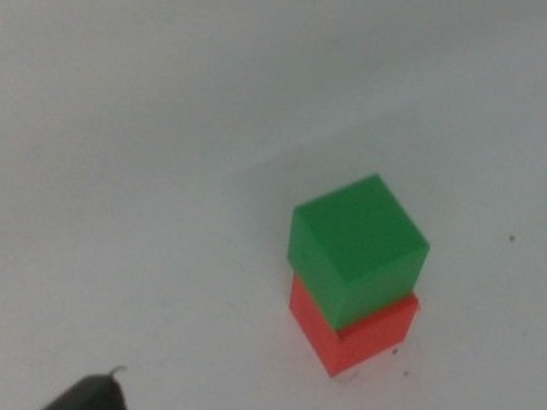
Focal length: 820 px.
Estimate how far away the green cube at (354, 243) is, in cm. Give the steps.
Actual size ≈ 6.6 cm
Edges: (329, 193), (386, 307)
Size in the image = √((386 − 329)² + (307 − 193)²) = 127 px
Depth = focal length × actual size ÷ size in the image = 820 × 6.6 ÷ 127 = 42.6 cm
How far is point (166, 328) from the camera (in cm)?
46.4
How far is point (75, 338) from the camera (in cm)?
45.6
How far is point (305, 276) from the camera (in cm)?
42.4
